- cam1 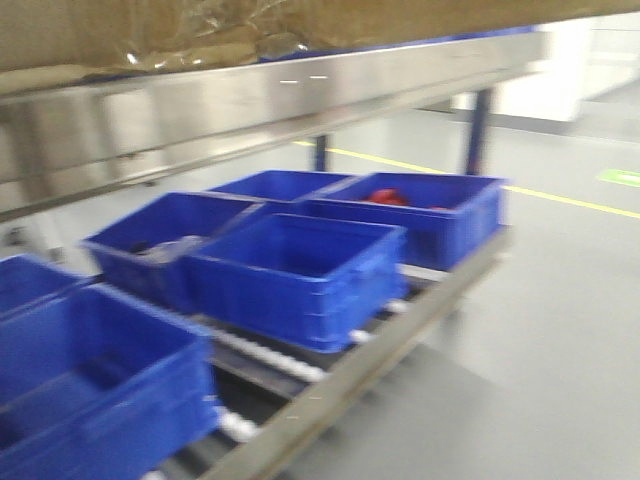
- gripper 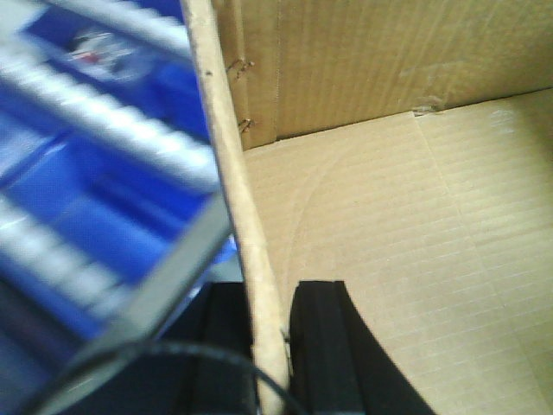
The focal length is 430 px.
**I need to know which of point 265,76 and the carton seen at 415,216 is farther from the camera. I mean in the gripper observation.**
The carton seen at 415,216

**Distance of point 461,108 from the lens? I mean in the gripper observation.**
34.6 cm

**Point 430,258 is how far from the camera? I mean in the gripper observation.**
28.8 cm

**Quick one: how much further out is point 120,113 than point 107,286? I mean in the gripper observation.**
12.8 cm

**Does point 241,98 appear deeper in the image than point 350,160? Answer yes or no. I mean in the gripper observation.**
No

